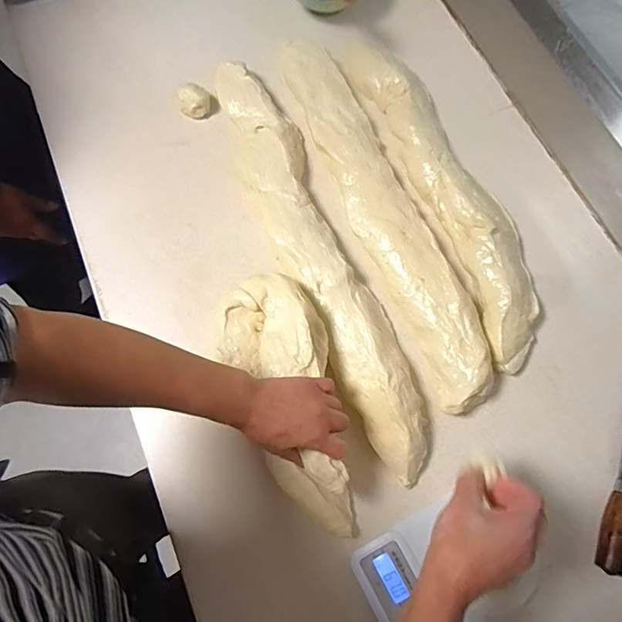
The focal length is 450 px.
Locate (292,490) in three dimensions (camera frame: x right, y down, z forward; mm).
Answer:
(-22, 208, 517)

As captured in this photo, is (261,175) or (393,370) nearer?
(393,370)

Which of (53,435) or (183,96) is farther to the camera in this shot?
(53,435)

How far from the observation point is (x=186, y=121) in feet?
2.391

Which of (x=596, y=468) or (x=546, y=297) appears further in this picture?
(x=546, y=297)

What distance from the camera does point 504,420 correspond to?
0.596 metres

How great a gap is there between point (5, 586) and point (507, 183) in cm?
77.0

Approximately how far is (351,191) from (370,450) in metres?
0.366

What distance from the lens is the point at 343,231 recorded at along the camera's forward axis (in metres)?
0.668

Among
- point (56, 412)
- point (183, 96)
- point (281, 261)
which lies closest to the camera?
point (281, 261)

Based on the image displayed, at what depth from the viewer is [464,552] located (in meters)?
0.357

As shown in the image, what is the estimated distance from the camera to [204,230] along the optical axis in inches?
26.20

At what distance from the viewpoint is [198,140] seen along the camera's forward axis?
71.9 cm

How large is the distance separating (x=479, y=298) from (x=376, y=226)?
0.175 metres

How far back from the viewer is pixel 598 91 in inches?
24.11

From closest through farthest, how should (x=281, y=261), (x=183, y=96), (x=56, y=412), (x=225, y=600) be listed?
(x=225, y=600)
(x=281, y=261)
(x=183, y=96)
(x=56, y=412)

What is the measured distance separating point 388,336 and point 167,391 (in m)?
0.307

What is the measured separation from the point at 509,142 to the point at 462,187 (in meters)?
0.172

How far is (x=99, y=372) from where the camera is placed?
33.5 centimetres

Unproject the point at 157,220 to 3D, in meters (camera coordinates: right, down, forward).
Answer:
(-0.230, -0.136, 0.671)

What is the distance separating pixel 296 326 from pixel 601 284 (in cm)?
46.4

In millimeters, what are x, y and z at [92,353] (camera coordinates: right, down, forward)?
(-160, 31, 327)

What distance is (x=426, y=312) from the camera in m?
0.600
